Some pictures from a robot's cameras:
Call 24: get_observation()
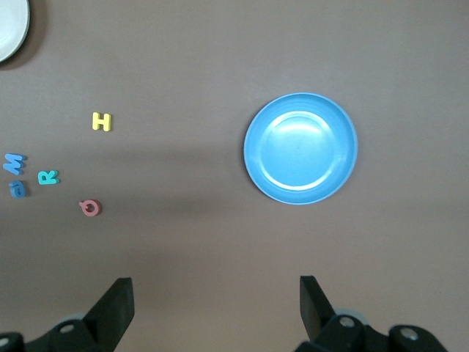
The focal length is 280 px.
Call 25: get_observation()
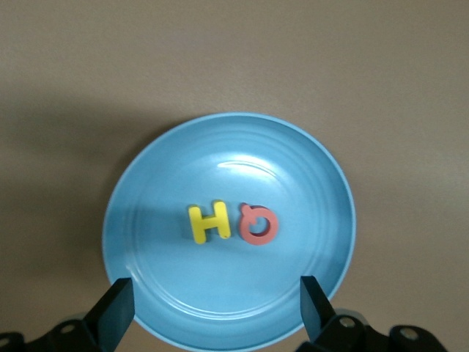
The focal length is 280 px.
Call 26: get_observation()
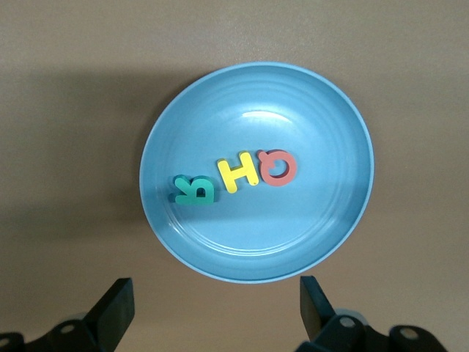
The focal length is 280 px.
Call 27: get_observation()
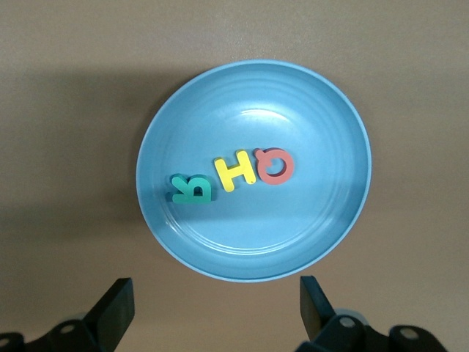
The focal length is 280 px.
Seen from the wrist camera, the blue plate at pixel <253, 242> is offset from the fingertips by 2.9 cm right.
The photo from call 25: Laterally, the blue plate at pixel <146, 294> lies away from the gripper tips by 6.0 cm left.
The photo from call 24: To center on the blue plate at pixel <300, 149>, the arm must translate right.
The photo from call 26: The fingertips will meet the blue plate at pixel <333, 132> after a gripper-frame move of 9.6 cm right, 8.8 cm up and 9.1 cm forward.
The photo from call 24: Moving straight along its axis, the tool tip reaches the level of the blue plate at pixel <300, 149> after 36.1 cm.
